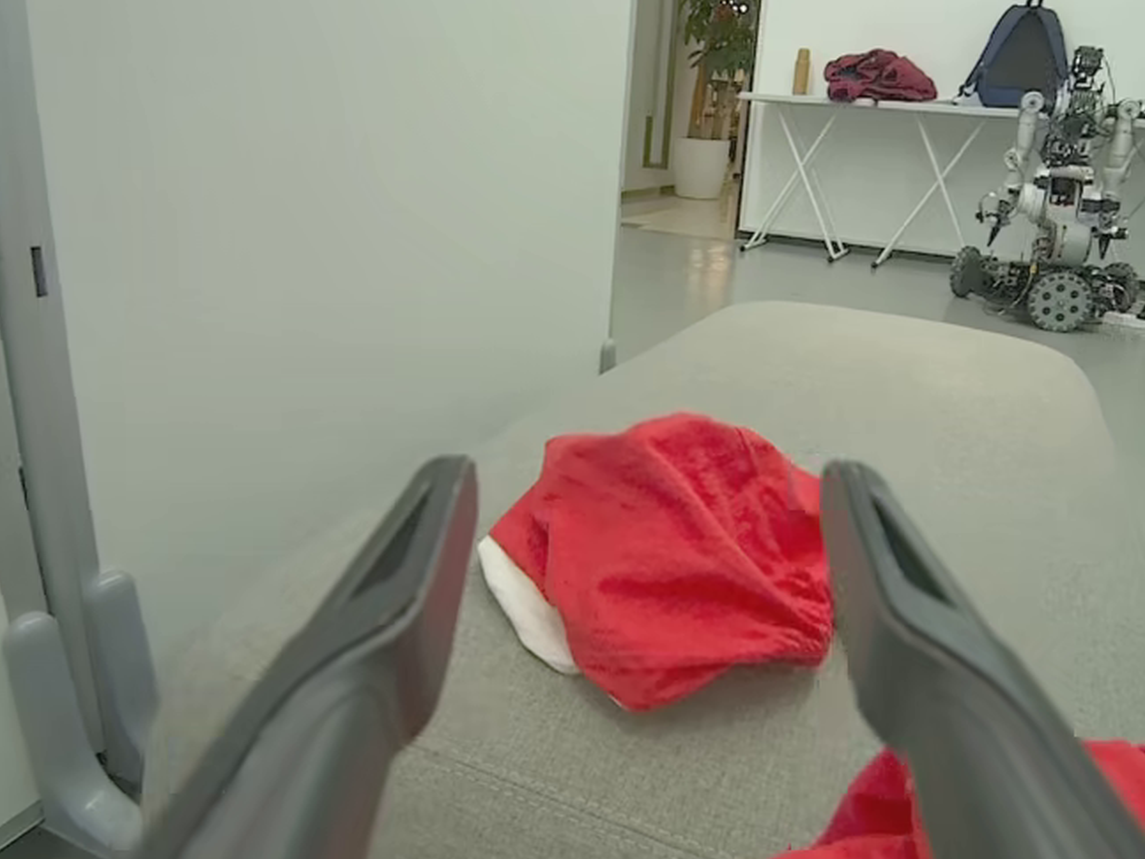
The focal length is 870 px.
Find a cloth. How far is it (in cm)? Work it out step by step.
Position in the image: (657, 562)
Edge pixels: (630, 428), (682, 696)
Apparent size = sqrt((682 - 630)^2 + (696 - 428)^2) = 273 px
Real size ≈ 13.2 cm
Distance from the camera = focal length * real size / apparent size = 870 * 13.2 / 273 = 42.1 cm
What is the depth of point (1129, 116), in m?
3.171
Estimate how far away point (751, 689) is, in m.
0.416
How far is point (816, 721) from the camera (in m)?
0.400
